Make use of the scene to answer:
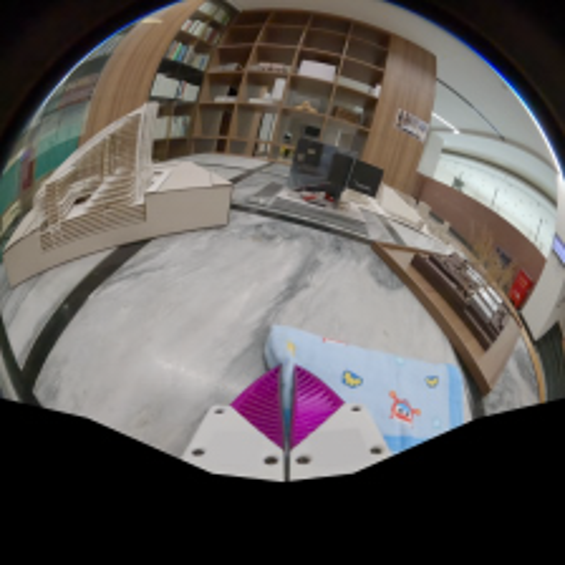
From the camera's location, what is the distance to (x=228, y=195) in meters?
0.39

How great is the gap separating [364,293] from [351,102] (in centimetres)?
323.6

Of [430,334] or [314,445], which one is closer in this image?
[314,445]

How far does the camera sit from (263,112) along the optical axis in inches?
93.53

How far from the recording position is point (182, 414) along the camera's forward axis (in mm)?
145

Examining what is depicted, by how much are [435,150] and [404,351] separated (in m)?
7.49

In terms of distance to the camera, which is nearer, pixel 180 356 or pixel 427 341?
pixel 180 356

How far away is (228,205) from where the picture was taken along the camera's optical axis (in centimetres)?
40.0

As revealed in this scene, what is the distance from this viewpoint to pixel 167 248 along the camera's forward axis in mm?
328

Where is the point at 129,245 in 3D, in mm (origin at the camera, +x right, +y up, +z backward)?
(-265, 62, -311)

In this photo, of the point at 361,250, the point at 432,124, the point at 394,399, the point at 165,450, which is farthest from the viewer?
the point at 432,124

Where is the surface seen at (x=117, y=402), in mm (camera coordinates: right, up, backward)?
(-147, -107, -128)

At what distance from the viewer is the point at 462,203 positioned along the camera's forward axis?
3.64m

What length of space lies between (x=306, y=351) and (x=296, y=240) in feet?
0.90

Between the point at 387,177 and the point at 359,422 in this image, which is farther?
the point at 387,177

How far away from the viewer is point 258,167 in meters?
1.13

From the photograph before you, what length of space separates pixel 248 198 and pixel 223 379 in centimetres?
53.8

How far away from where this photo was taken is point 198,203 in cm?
35.9

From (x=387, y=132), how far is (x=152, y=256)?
275.8cm

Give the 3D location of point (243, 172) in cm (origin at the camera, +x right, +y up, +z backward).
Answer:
(-18.5, 51.2, -93.6)

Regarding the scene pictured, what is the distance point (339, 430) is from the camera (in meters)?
0.08

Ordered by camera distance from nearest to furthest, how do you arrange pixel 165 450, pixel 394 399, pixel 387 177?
1. pixel 165 450
2. pixel 394 399
3. pixel 387 177
